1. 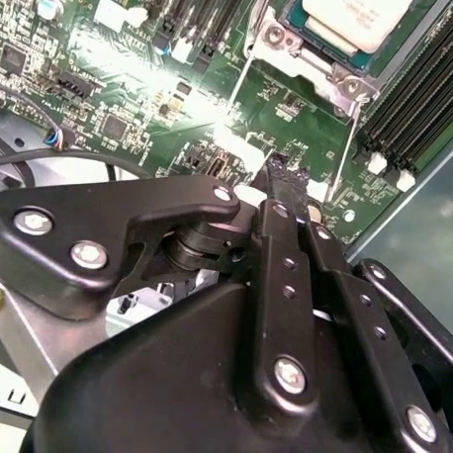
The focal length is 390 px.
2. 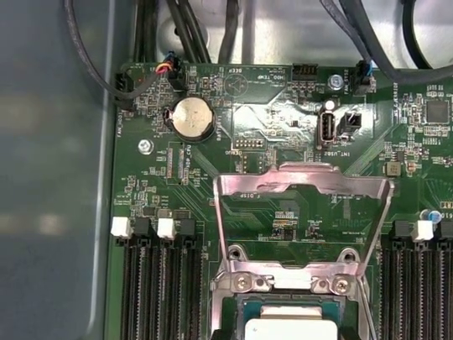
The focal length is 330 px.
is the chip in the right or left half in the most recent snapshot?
Right

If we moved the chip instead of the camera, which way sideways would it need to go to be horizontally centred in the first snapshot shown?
Right

